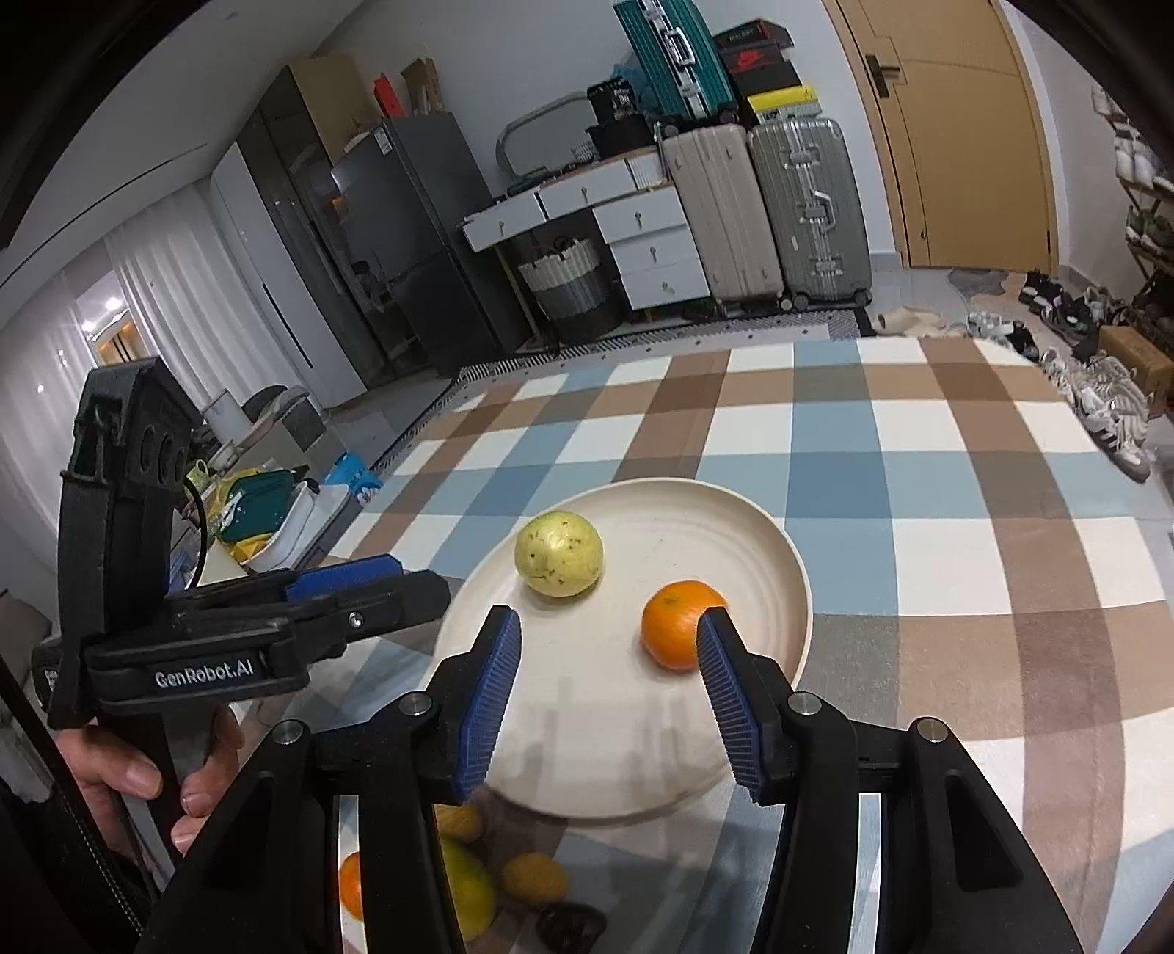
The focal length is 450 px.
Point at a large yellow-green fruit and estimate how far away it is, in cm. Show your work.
Pixel: (556, 548)
Edges: (514, 554), (602, 554)
Span in pixels = 602 - 514 = 88 px
Real span ≈ 4.9 cm
Depth = focal length * real span / span in pixels = 450 * 4.9 / 88 = 25.1 cm
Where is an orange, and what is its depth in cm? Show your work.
Pixel: (674, 610)
Edges: (658, 662), (699, 581)
Span in pixels = sqrt((699 - 658)^2 + (662 - 581)^2) = 91 px
Real span ≈ 4.1 cm
Depth = focal length * real span / span in pixels = 450 * 4.1 / 91 = 20.3 cm
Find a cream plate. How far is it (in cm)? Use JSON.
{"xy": [605, 733], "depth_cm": 19.3}
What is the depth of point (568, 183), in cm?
143.5
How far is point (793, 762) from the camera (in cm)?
6.6
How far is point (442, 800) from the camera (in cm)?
6.3
